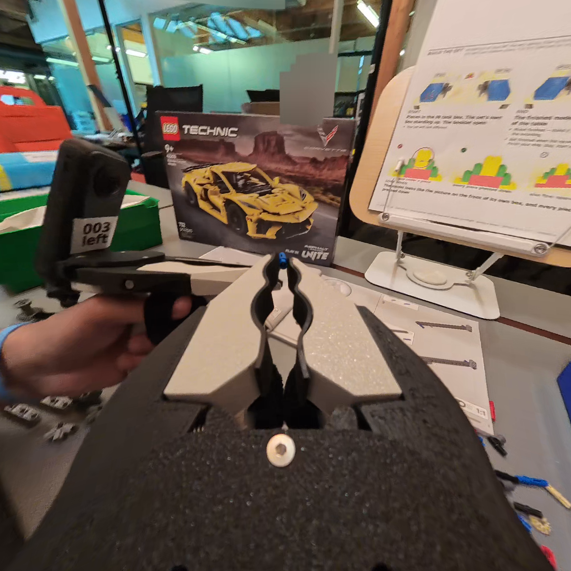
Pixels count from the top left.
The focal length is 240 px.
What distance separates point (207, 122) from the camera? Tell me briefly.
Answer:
Point (207, 122) appears at a camera distance of 446mm.
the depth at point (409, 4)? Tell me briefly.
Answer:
From the lens, point (409, 4) is about 1715mm away.
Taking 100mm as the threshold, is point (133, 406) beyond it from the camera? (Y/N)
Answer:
N
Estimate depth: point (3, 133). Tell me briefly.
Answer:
Point (3, 133) is at a depth of 908mm.
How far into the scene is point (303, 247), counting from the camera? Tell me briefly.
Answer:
Relative to the camera, point (303, 247) sits at a depth of 510mm.
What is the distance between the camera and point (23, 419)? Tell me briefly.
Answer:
Point (23, 419) lies at roughly 238mm from the camera.
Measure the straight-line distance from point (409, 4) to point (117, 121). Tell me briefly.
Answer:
In the real scene, point (409, 4) and point (117, 121) are separated by 3128mm, point to point.
